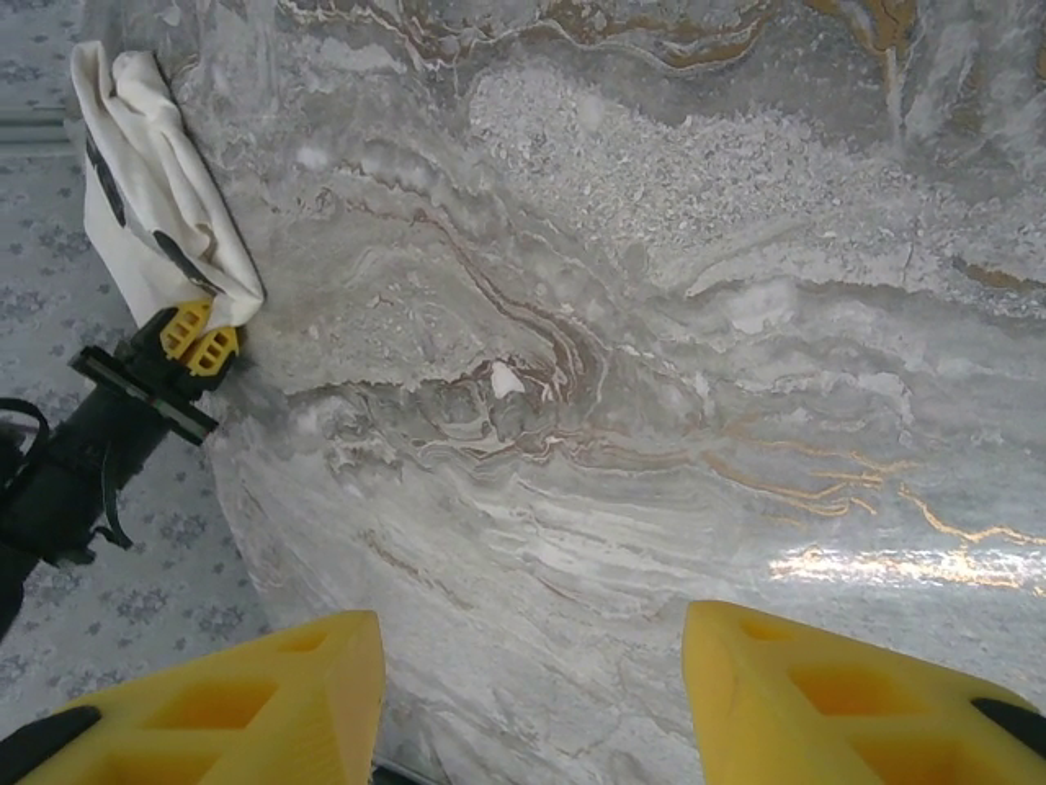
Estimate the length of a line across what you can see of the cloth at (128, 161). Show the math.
True size ~ 19.6 cm
Endpoints: (74, 49), (194, 298)
Size in pixels = sqrt((194 - 74)**2 + (298 - 49)**2) = 276 px
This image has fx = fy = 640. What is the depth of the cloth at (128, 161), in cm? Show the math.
Depth = focal length * true size / size in pixels = 640 * 19.6 / 276 = 45.4 cm
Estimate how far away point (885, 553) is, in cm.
20.3
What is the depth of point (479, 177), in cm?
27.5
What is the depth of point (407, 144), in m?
0.301
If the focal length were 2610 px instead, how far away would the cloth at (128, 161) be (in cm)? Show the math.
Depth = focal length * true size / size in pixels = 2610 * 19.6 / 276 = 185.3 cm
